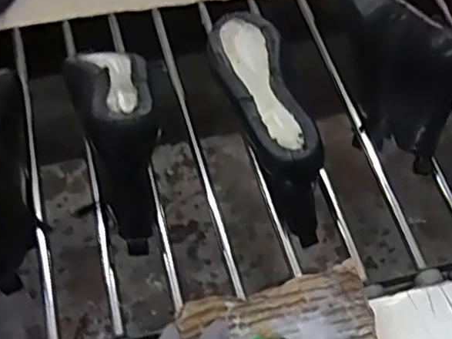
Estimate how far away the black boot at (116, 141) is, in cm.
57.5
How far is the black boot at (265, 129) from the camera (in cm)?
63.2
